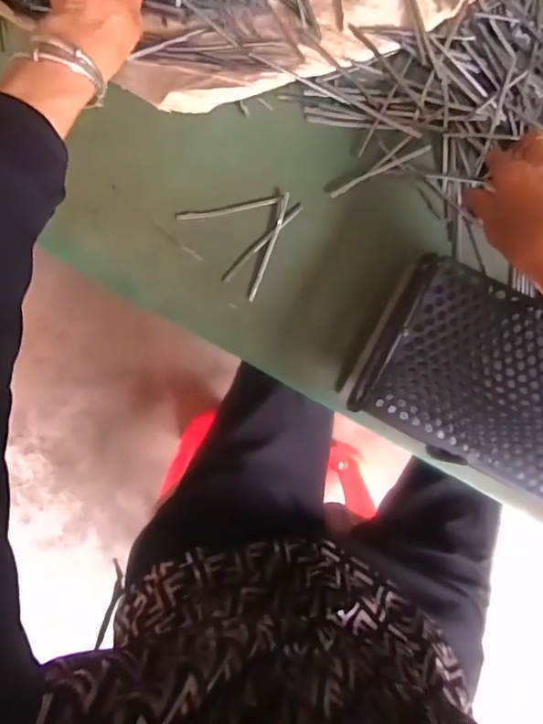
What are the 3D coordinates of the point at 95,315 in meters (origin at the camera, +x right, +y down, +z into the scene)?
(-0.370, -0.097, 1.111)

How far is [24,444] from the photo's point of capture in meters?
1.11

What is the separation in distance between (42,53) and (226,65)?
0.18m

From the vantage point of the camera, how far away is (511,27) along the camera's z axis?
1.635 feet

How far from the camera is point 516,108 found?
49.4 cm

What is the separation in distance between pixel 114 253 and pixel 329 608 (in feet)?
1.21

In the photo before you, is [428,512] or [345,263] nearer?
[345,263]

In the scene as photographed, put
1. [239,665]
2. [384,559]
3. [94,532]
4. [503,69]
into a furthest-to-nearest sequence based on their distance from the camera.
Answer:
1. [94,532]
2. [384,559]
3. [503,69]
4. [239,665]

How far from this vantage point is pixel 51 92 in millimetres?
346

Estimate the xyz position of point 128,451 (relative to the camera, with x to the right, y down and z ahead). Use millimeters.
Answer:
(-304, 189, 1123)

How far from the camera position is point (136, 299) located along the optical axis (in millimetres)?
506

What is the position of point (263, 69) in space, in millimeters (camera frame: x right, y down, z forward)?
(-7, -265, 479)

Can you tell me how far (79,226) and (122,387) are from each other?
0.67m

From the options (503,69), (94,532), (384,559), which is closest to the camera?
(503,69)

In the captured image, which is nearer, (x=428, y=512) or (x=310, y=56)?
(x=310, y=56)

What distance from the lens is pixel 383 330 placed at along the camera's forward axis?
0.48m

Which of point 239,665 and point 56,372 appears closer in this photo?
point 239,665

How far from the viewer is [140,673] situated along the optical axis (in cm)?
26.5

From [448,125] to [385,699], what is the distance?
47.0 centimetres

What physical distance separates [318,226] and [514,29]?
0.26 meters

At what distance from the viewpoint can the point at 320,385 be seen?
0.51 metres

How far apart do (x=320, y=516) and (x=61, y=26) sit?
0.51 m

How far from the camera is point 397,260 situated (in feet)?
1.68
